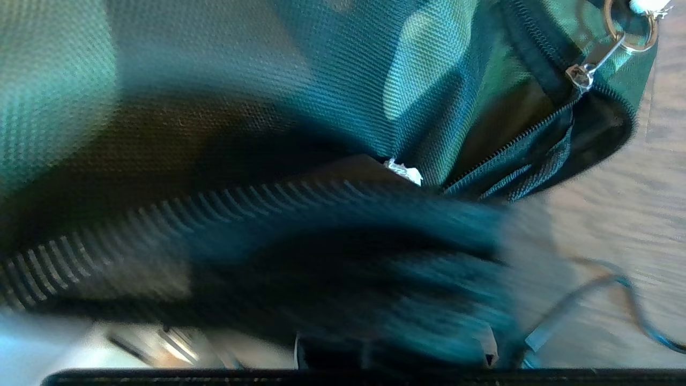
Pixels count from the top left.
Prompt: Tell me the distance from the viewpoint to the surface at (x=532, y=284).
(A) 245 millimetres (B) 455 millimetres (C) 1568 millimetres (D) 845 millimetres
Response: (B)

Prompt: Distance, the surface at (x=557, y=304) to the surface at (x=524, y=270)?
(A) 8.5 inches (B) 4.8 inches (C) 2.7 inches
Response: (C)

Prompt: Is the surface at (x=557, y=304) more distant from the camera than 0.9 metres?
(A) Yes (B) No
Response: (B)

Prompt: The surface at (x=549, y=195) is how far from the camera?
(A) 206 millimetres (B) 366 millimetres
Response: (B)

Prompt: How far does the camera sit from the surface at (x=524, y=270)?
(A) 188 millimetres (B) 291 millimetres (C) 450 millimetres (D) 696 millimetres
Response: (C)

